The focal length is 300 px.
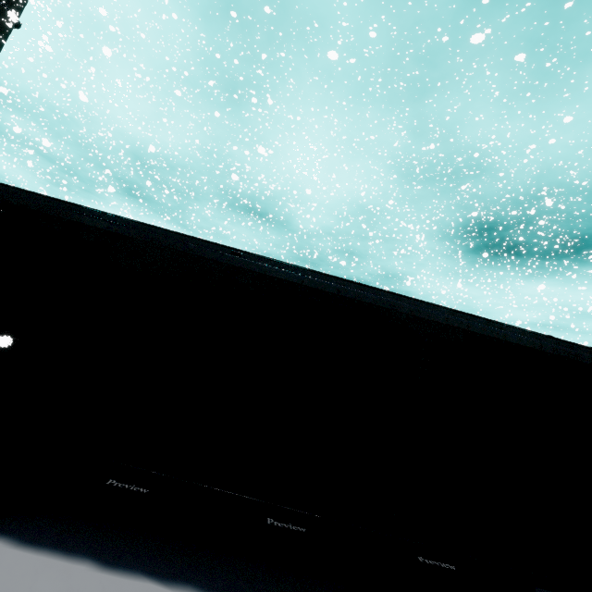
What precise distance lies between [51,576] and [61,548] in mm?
379

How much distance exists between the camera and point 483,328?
12.6 ft

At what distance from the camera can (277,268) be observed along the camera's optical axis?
3807 mm

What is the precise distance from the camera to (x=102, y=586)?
284 cm

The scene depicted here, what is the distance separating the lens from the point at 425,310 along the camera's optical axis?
3.83m

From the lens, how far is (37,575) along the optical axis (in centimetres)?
277

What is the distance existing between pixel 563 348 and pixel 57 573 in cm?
621

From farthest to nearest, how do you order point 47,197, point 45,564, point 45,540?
point 47,197, point 45,540, point 45,564

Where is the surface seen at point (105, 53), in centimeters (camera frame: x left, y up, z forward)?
(349, 445, 543)

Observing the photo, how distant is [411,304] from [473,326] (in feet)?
2.73

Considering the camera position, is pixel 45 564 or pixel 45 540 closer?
pixel 45 564

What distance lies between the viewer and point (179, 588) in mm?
3064

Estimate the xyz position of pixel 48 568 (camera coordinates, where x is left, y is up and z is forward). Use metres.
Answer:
(2.41, -2.65, 2.88)

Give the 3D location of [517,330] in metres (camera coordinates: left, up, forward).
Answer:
(-2.93, -0.46, 3.91)

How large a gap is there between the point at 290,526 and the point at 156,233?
16.1 ft

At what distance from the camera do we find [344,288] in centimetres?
382

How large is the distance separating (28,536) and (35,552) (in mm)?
284

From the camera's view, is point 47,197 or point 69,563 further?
point 47,197

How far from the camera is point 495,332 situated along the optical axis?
3.84m

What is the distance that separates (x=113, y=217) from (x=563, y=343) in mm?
6145

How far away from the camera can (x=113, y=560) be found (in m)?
3.17

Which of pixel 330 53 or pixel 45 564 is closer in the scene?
pixel 45 564

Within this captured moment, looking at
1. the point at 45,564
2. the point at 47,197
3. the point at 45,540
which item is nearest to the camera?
the point at 45,564
